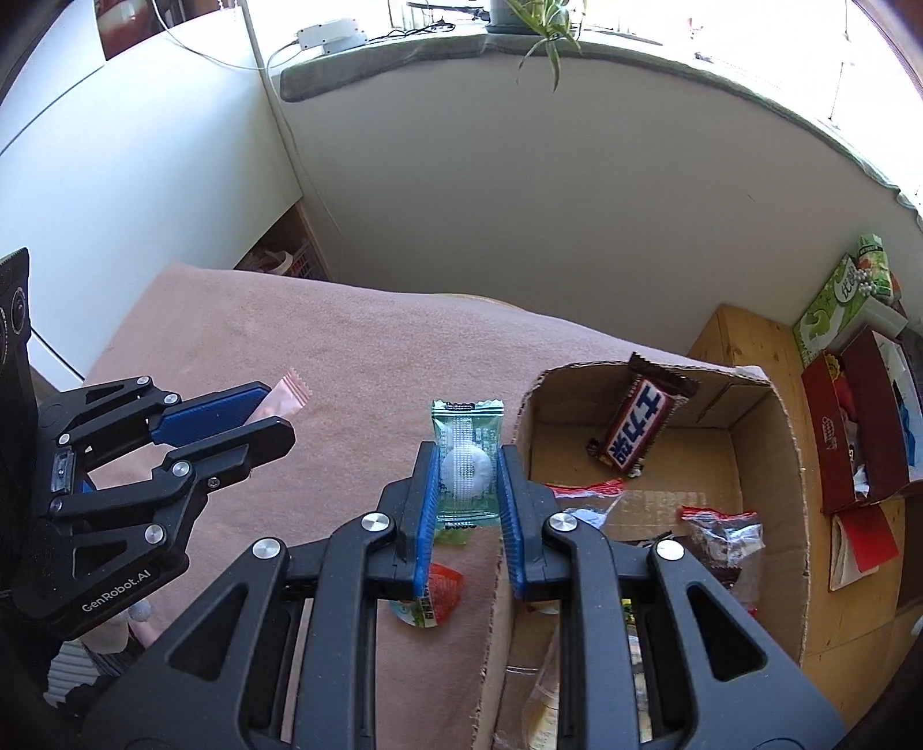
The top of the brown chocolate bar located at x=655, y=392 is 7.0 cm above the table.
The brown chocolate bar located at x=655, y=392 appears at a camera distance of 16.3 cm.
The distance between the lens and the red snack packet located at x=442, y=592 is 16.5 cm.
